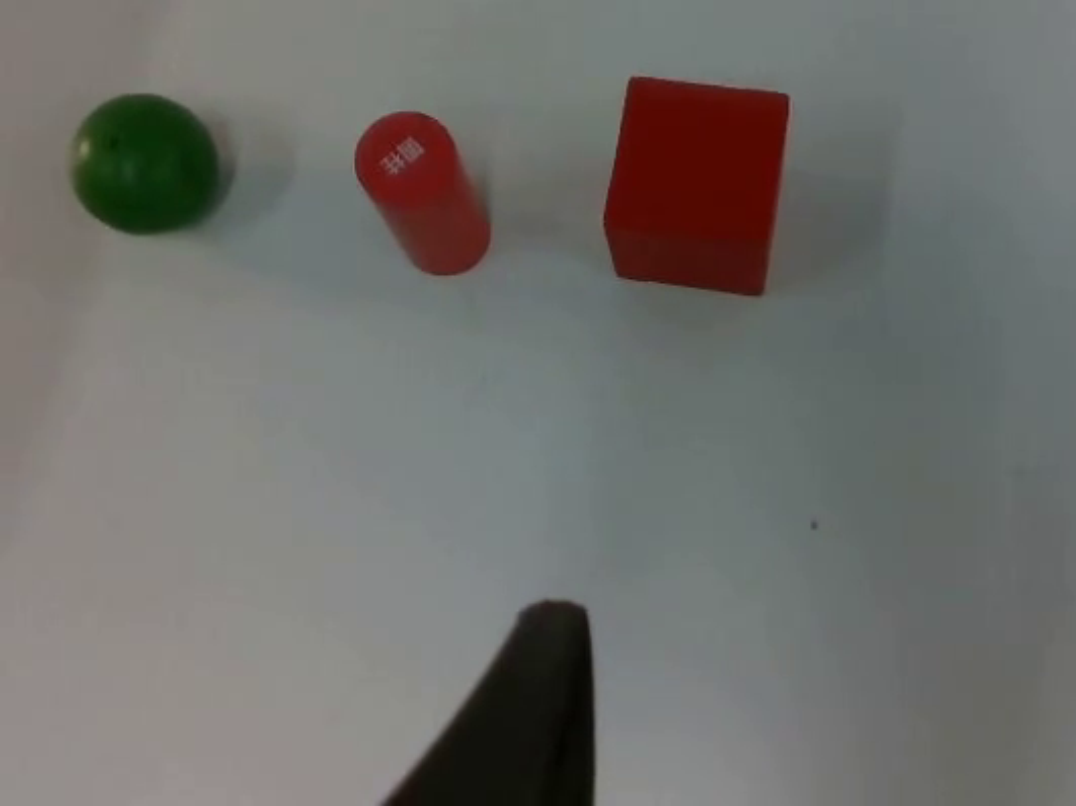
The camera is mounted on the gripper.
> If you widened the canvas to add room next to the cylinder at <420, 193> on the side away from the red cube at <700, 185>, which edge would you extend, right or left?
left
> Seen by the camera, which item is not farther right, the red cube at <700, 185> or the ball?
the ball
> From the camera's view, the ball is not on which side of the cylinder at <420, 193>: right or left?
right
